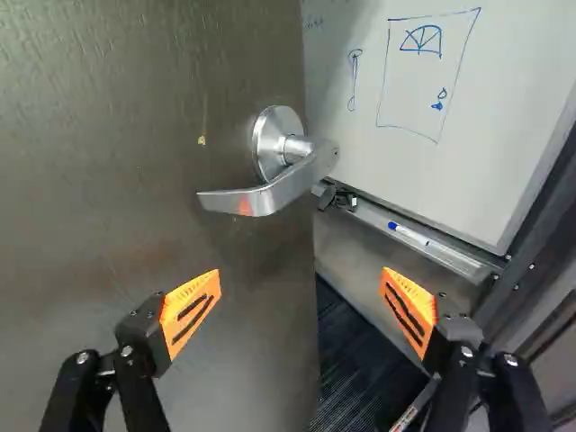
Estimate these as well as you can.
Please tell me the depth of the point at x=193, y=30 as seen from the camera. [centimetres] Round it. 16 cm.
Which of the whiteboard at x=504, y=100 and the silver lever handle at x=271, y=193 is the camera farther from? That would be the whiteboard.
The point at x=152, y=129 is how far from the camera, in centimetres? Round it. Its depth is about 15 cm.
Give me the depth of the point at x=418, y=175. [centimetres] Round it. Around 56 cm.
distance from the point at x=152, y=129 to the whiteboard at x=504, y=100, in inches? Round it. Looks like 22 in.
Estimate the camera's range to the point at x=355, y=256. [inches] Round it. Roughly 42 in.
